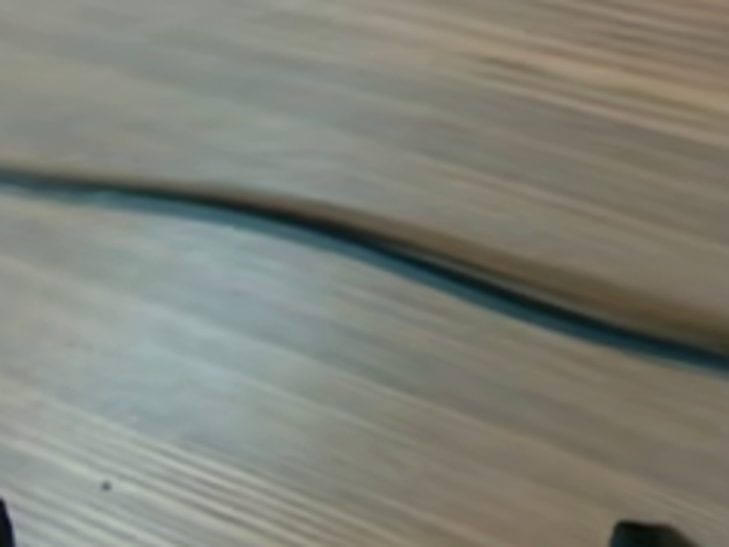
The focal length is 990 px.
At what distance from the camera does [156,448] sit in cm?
29.2

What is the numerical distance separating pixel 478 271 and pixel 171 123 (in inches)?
3.20

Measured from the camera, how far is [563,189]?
20.6cm

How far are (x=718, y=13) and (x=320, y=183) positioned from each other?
9.3cm

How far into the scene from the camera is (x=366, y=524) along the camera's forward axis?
27.4 centimetres

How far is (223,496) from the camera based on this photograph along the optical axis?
29.1cm

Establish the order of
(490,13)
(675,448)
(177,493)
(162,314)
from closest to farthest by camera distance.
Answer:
1. (490,13)
2. (675,448)
3. (162,314)
4. (177,493)

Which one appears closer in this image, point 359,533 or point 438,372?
point 438,372

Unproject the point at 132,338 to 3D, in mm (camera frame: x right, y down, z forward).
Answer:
(-65, 18, 274)

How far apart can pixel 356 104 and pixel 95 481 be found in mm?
162

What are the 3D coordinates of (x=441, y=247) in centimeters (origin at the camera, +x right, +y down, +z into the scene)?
(1.7, -0.6, 22.4)

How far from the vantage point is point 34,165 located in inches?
10.15

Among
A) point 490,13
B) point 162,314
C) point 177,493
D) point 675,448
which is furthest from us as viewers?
point 177,493

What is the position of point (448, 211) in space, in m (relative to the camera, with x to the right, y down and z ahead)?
(0.018, -0.014, 0.219)

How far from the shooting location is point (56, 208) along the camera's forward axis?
0.262 meters

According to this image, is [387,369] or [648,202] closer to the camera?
[648,202]

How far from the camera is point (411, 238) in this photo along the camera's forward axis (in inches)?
8.87

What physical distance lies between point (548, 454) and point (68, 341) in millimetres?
139

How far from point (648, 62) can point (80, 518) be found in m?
0.232

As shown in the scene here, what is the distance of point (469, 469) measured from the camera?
9.91 inches

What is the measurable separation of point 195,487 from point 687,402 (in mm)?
145

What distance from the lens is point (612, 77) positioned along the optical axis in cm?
19.2

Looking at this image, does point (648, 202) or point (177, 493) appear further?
point (177, 493)
